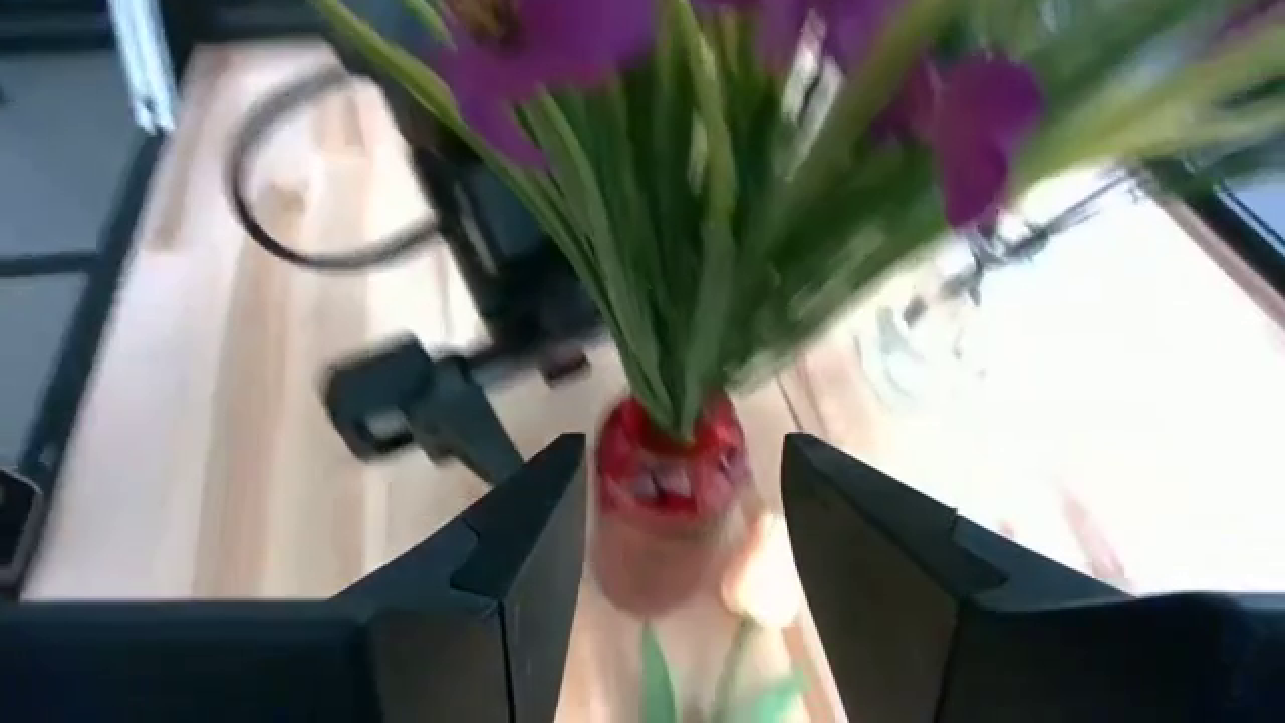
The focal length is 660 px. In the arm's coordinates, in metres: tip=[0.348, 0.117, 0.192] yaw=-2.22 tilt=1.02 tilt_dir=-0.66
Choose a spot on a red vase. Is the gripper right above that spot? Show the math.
Red vase: at (671, 483)
Going straight down, the gripper lands at: (659, 700)
Gap right in the image ≈ 0.000 m
Gap up in the image ≈ 0.036 m
Image right, in the arm's axes = (cos(yaw), sin(yaw)) = (cos(-2.22), sin(-2.22)) = (-0.605, -0.797)
Image up, in the arm's axes = (-sin(yaw), cos(yaw)) = (0.797, -0.605)
Move = gap right · image right + gap up · image up = 0.000 · (-0.605, -0.797) + 0.036 · (0.797, -0.605) = (0.029, -0.022) m
New position = tip + move = (0.348, 0.117) + (0.029, -0.022) = (0.377, 0.095) m
Distance to move = √(0.029² + (-0.022)²) = 0.036 m
Lined up (within 0.02 m)? 0.036 ≥ 0.02, so no
